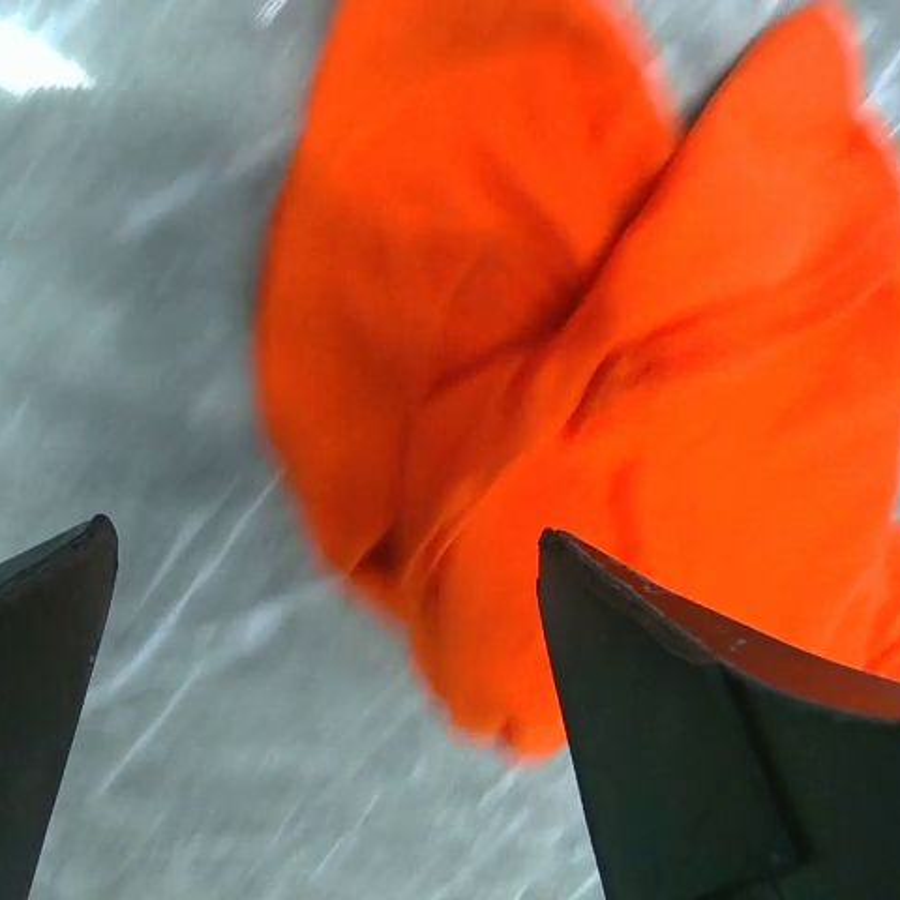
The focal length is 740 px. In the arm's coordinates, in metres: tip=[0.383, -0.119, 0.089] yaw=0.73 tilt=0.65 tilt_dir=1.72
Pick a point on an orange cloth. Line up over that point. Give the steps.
Orange cloth: at (554, 310)
Where the gripper would land: (237, 432)
Offset right in the image ≈ 0.095 m
Offset up in the image ≈ 0.034 m
Image right, in the arm's axes = (cos(yaw), sin(yaw)) = (cos(0.73), sin(0.73)) = (0.745, 0.667)
Image up, in the arm's axes = (-sin(yaw), cos(yaw)) = (-0.667, 0.745)
Move = offset right × image right + offset up × image up = 0.095 × (0.745, 0.667) + 0.034 × (-0.667, 0.745) = (0.048, 0.089) m
New position = tip + move = (0.383, -0.119) + (0.048, 0.089) = (0.431, -0.030) m
Distance to move = √(0.048² + 0.089²) = 0.101 m
Lined up before the move (within 0.02 m)? 0.101 ≥ 0.02, so no
